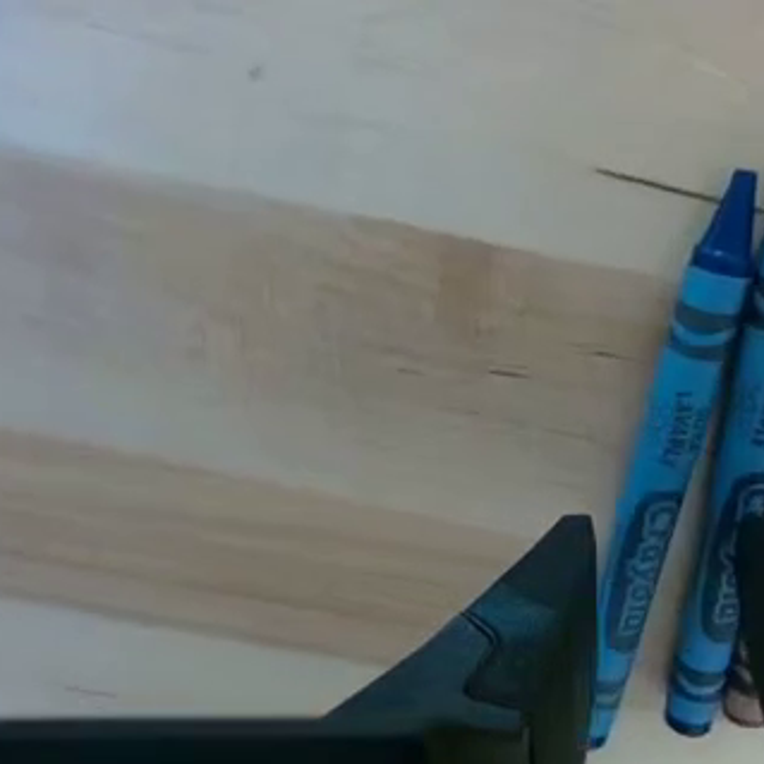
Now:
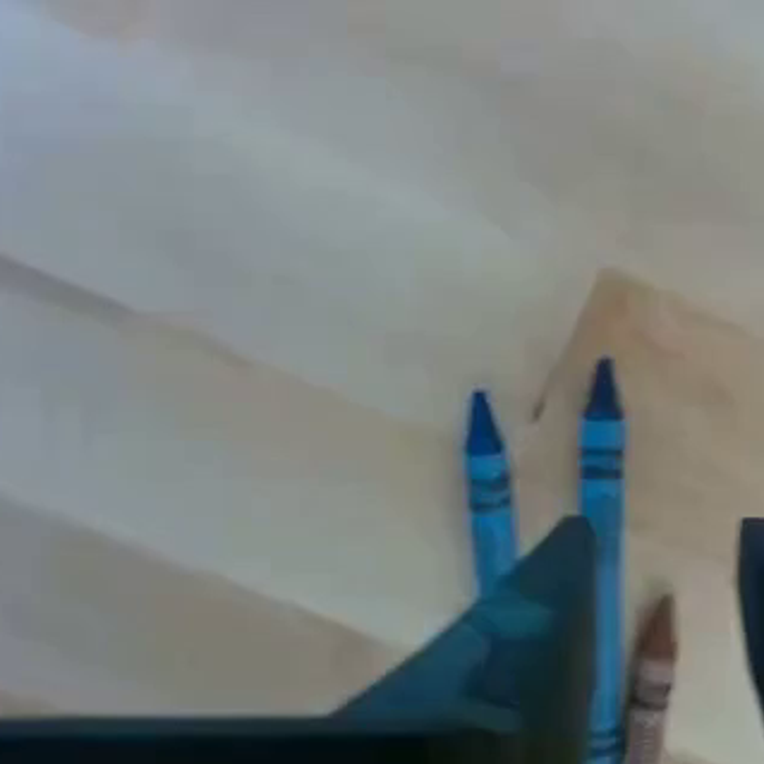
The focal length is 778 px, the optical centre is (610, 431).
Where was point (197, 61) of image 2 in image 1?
out of view
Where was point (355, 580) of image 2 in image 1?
[419, 137]
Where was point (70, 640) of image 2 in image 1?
[45, 334]
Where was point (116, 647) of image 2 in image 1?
[108, 333]
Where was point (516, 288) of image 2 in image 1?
out of view
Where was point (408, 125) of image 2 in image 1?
out of view
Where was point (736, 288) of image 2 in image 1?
out of view
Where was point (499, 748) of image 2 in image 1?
on the gripper
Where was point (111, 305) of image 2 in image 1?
out of view
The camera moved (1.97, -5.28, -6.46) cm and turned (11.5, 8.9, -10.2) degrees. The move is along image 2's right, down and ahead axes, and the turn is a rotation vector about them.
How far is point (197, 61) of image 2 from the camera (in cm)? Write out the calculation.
Same point in image 1: out of view, so can't triangulate
Estimated depth ≈ 13.7 cm
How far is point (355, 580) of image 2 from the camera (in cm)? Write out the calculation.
Same point in image 1: (419, 137)
Lens distortion: small
With the camera's turn undone = (419, 137) rotated by (-11.5, -8.9, 10.2) degrees = (342, 257)
Parallax in y = 257 − 580 = -323 px
Pixels from centre = 257 − 431 = -174 px
Depth = (focal length × move down − pixels from centre × move ahead) / parallax = (778 × (-5.28) − (-174) × (-6.46)) / (-323) = (-4107.84 − 1124.04) / (-323) = -5231.88 / (-323) = 16.2 cm
